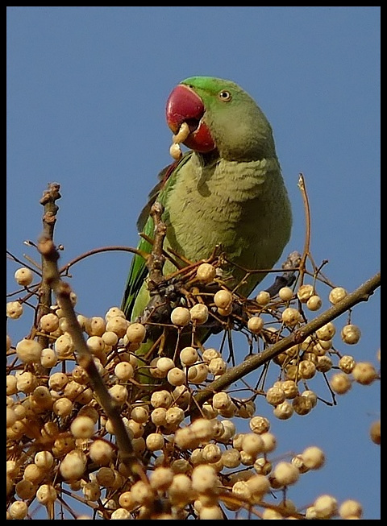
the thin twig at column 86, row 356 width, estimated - 1 cm
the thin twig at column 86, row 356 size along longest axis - 19 cm
